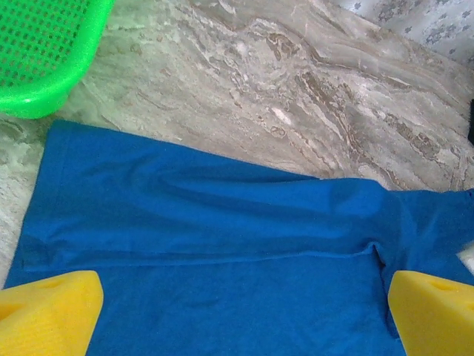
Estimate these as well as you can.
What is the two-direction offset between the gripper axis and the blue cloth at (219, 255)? The alignment correction needed for the blue cloth at (219, 255) in the gripper frame is 26 mm left and 136 mm down.
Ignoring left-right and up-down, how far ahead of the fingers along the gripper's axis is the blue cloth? The forward offset of the blue cloth from the gripper's fingertips along the gripper's axis is 175 mm.
